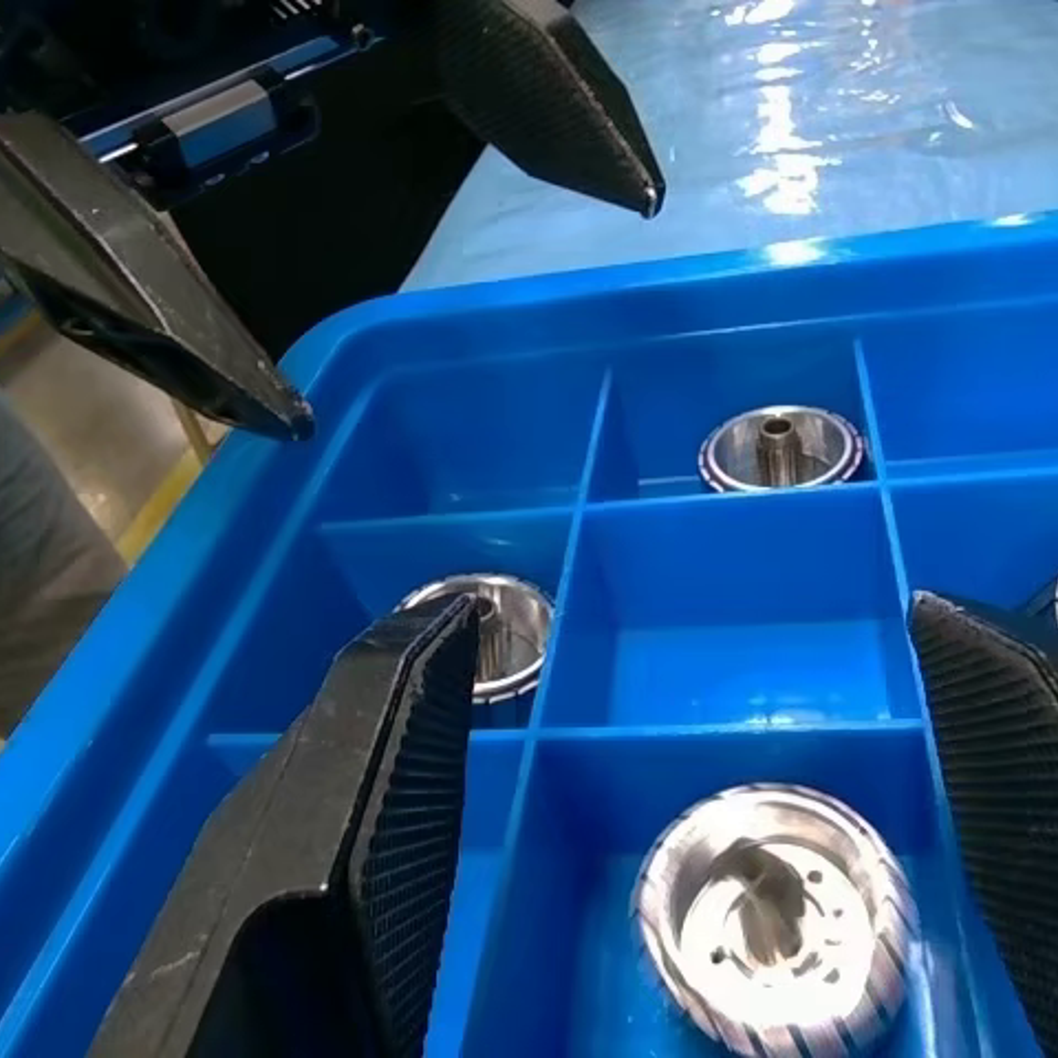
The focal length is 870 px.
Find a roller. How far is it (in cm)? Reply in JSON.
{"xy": [770, 907], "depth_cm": 12.2}
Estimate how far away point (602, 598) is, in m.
0.171
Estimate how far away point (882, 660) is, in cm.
16.5
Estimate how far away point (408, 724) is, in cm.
7.4
